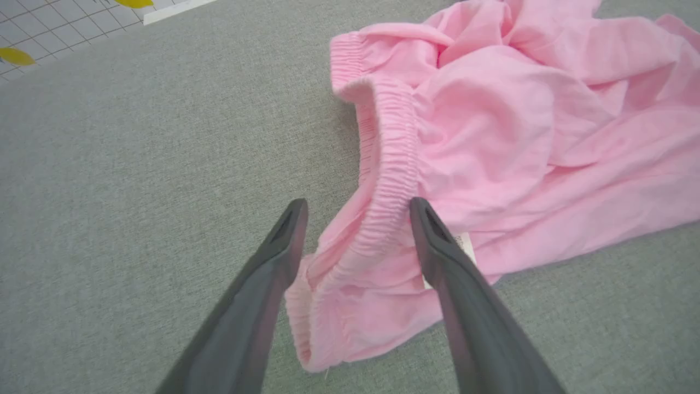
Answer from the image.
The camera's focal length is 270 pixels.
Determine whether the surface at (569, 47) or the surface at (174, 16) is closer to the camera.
surface at (569, 47)

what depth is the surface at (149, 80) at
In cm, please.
22.3

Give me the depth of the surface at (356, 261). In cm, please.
11.0

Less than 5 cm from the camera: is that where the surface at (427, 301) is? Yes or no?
no

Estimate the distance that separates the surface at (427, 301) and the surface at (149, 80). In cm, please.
27.2

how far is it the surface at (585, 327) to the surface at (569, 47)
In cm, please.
15.4

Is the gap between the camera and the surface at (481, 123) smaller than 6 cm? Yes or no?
no

